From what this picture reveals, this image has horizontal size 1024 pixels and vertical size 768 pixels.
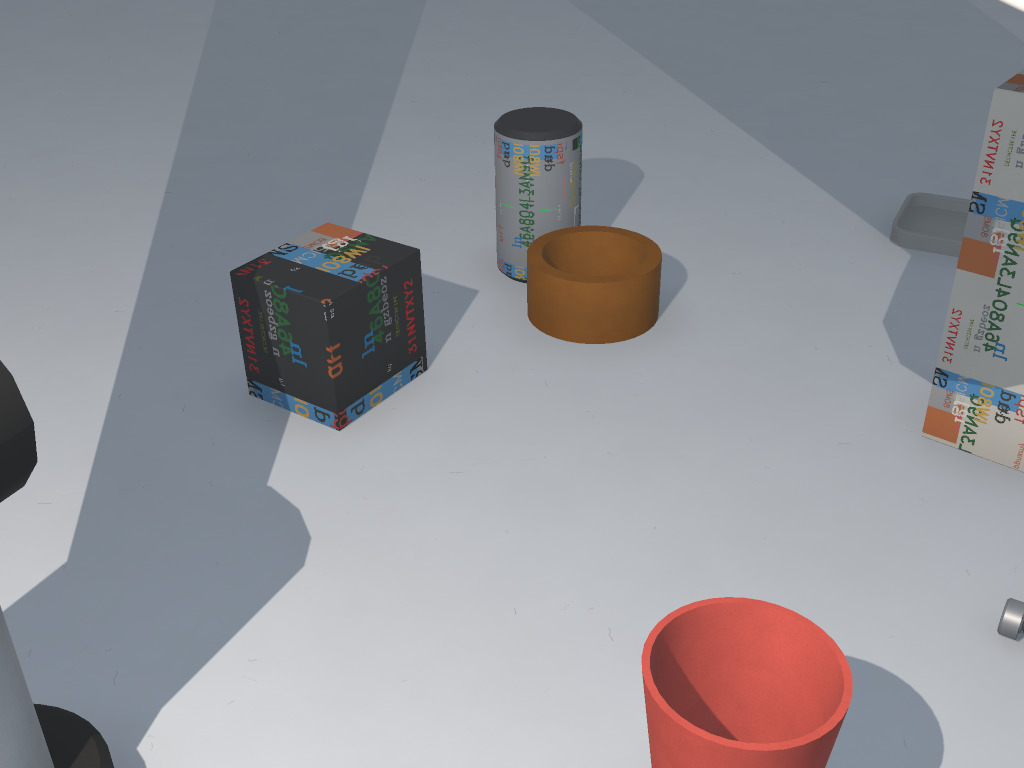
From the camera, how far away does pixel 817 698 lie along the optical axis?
42.8cm

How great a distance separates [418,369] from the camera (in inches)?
30.18

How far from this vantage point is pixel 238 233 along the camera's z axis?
0.976 m

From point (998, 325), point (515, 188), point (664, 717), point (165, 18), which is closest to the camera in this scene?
point (664, 717)

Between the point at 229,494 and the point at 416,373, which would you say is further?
the point at 416,373

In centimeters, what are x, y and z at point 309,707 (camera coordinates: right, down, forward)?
(-9.3, 14.8, 52.1)

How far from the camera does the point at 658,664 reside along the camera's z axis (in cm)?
42.9

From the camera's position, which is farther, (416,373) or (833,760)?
(416,373)

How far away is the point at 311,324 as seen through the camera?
68.2 cm

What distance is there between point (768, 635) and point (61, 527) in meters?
0.402

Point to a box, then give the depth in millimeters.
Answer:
[331,323], 676 millimeters

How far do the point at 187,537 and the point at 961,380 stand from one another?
45.2cm

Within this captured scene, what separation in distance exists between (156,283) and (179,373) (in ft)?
0.487

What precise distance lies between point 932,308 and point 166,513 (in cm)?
55.9

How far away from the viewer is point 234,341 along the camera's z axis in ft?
2.673

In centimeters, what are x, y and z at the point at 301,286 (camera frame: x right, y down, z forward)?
(-12.7, -5.9, 68.4)

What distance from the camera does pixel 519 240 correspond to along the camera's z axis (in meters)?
0.866

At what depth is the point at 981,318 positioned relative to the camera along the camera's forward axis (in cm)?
64.3
